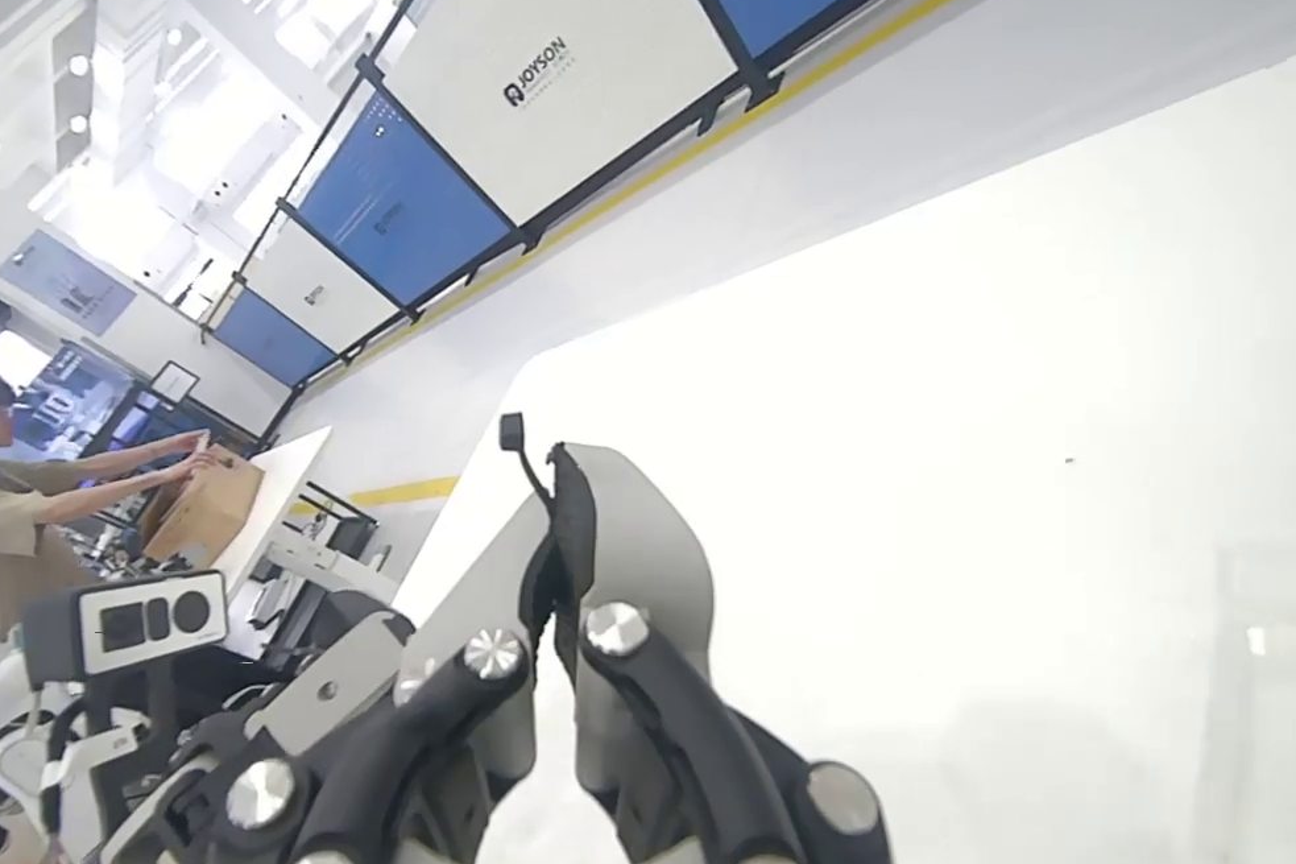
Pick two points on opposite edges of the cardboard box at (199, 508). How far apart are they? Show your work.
Physical size ≈ 33.3 cm
Opposite edges: (165, 559), (237, 456)
Apparent size = √((237 − 165)² + (559 − 456)²) = 126 px
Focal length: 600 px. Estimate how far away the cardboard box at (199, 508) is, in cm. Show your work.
Depth = focal length × physical size ÷ apparent size = 600 × 33.3 ÷ 126 = 158.6 cm
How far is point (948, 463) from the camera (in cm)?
29.6
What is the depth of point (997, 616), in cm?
24.7
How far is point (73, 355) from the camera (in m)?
4.30
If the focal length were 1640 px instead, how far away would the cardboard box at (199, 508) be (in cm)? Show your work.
Depth = focal length × physical size ÷ apparent size = 1640 × 33.3 ÷ 126 = 433.4 cm
